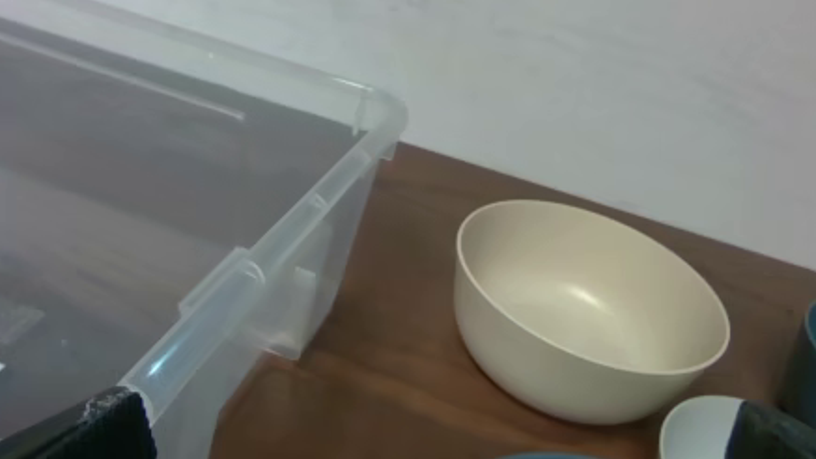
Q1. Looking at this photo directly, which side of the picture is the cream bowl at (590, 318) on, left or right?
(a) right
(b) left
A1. (a) right

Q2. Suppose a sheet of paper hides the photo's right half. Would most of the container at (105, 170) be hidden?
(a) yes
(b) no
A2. (b) no

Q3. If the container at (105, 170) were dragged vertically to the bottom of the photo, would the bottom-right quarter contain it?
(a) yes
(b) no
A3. (b) no

